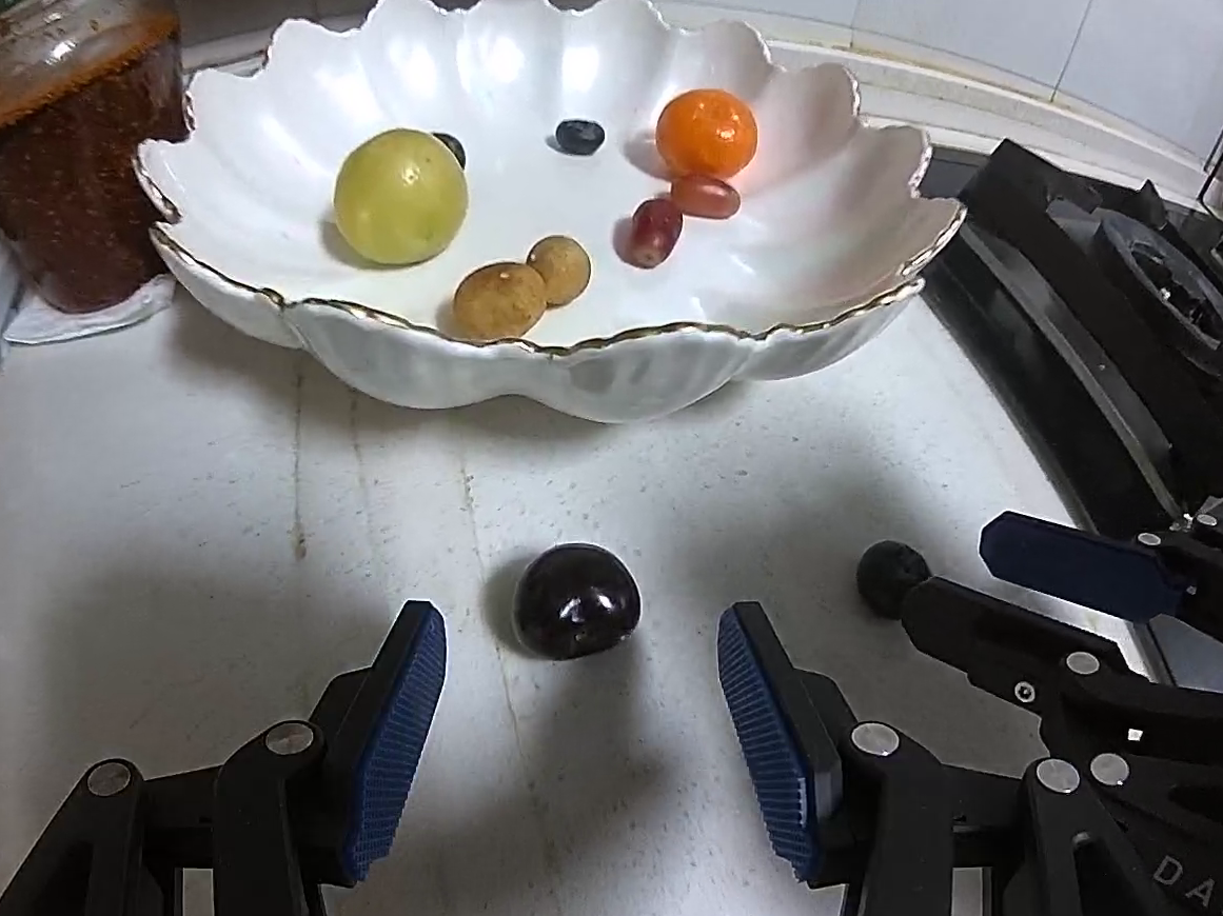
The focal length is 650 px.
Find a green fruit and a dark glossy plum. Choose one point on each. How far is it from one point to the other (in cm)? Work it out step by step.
Green fruit: at (400, 212), depth ≈ 19.6 cm
Dark glossy plum: at (577, 602), depth ≈ 13.8 cm
Offset across the image ≈ 12.5 cm
Depth offset = 19.6 - 13.8 = 5.8 cm
Distance = √(offset across the image² + depth offset²) = √(12.5² + 5.8²) = 13.8 cm
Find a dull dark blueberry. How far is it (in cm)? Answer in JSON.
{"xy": [890, 577], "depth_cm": 15.7}
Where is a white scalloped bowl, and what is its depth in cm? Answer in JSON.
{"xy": [420, 365], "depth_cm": 12.7}
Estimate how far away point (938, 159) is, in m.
0.346
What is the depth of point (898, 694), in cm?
14.8
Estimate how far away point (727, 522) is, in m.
0.177
